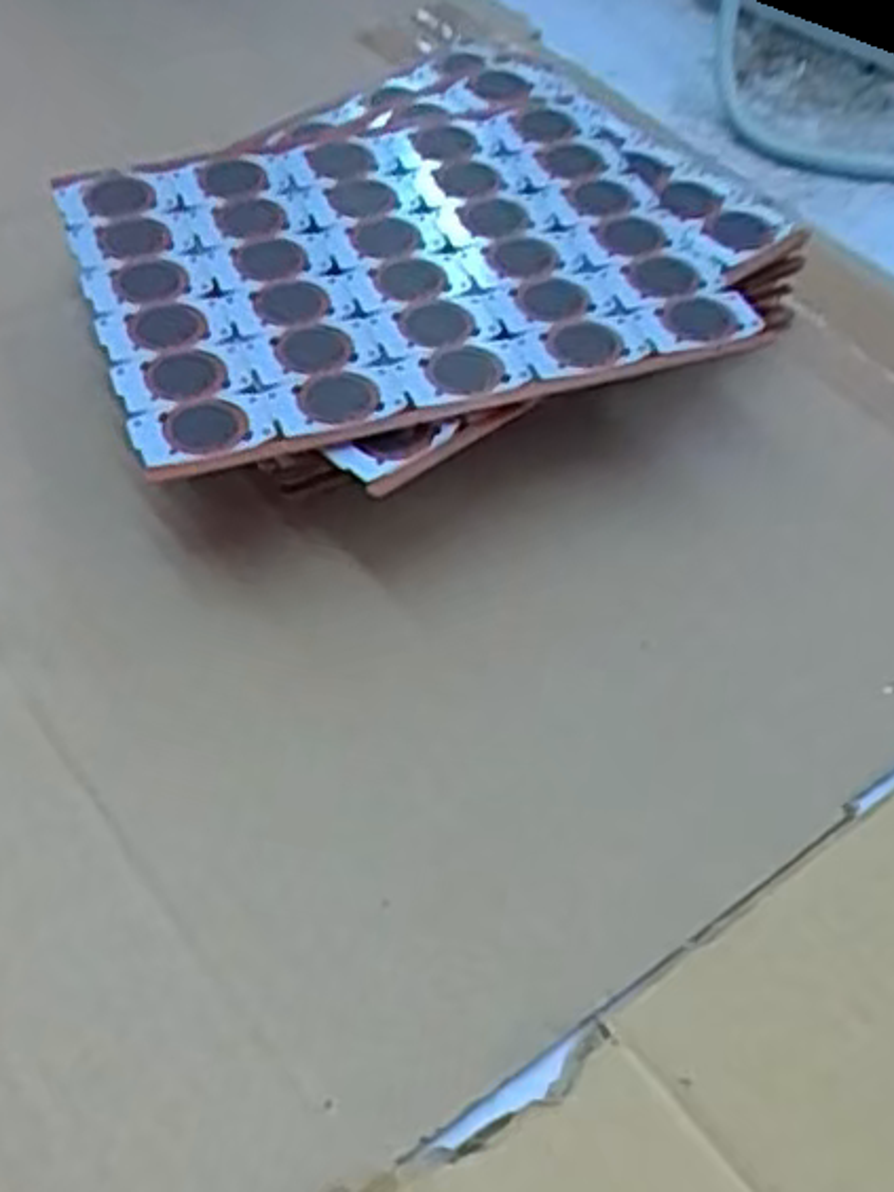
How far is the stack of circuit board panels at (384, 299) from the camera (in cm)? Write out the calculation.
Endpoints: (132, 451), (801, 228)
Real size ≈ 18.6 cm
Apparent size = sqrt((801 - 132)^2 + (451 - 228)^2) = 705 px
Focal length ≈ 1270 px
Distance from the camera = focal length * real size / apparent size = 1270 * 18.6 / 705 = 33.5 cm
